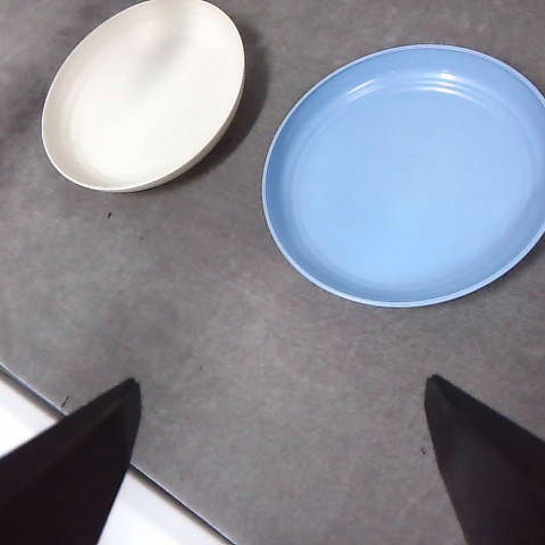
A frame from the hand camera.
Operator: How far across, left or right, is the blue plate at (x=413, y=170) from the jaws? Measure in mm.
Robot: right: 94 millimetres
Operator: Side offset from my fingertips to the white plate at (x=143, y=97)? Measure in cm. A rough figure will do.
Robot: left: 13 centimetres
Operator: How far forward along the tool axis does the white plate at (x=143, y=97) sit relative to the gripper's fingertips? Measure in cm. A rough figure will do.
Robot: about 40 centimetres
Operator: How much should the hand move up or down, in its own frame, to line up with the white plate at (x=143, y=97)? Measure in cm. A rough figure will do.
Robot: up: 5 centimetres
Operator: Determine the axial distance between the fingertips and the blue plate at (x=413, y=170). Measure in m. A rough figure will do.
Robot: about 0.27 metres
